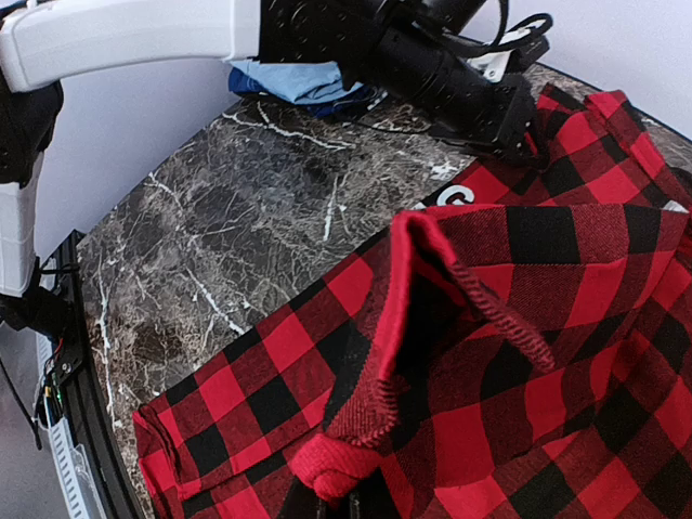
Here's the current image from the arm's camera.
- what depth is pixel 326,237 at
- About 36.9 cm.
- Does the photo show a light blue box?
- No.
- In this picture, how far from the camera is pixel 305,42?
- About 19.8 cm.
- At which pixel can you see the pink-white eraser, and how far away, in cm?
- Not in frame.
